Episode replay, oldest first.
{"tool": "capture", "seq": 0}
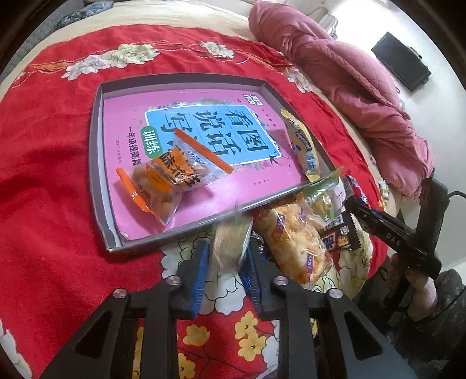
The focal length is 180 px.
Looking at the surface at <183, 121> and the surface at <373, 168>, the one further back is the surface at <373, 168>.
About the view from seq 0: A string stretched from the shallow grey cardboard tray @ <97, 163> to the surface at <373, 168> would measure 0.69 metres.
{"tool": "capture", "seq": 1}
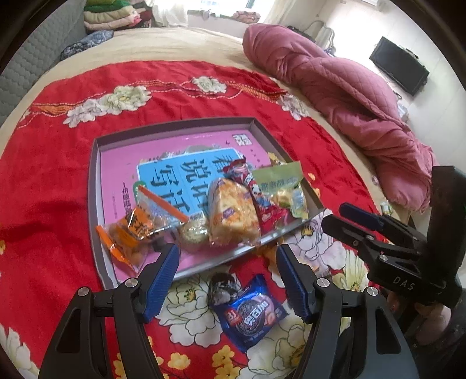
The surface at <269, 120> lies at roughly 0.39 metres from the camera.
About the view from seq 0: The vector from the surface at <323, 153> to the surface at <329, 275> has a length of 0.18 metres.
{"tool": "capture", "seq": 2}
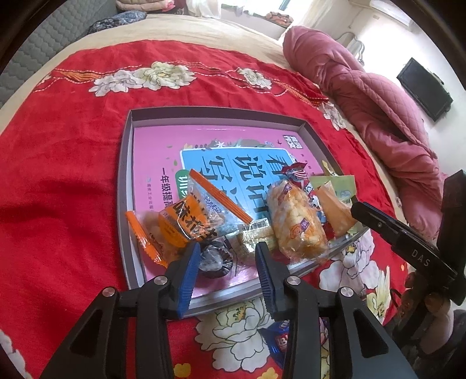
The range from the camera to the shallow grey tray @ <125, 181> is 0.15 metres.
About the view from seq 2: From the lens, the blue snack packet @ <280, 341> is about 0.13 metres away.
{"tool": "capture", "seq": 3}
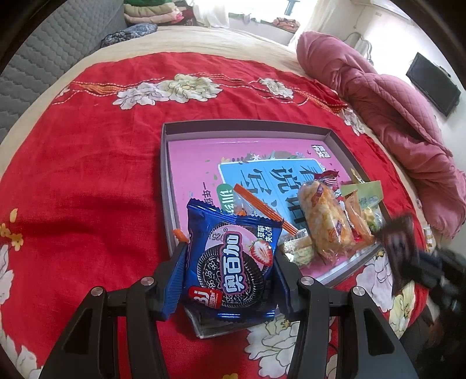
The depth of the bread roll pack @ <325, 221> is 0.15 metres.
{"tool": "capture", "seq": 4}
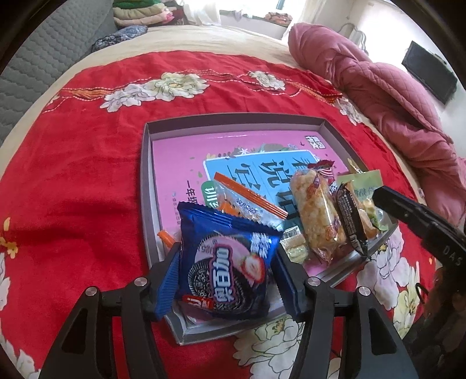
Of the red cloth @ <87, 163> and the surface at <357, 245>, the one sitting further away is the red cloth @ <87, 163>.
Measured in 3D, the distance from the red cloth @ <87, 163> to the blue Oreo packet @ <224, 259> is 0.19 metres.
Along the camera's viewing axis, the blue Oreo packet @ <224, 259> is 0.09 metres out.
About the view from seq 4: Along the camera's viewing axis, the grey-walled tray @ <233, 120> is 0.23 metres out.
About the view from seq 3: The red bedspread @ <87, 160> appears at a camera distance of 0.16 metres.
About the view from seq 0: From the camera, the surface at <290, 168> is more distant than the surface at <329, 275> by 0.05 metres.
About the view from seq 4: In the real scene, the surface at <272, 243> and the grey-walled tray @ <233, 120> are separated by 0.19 metres, point to point.
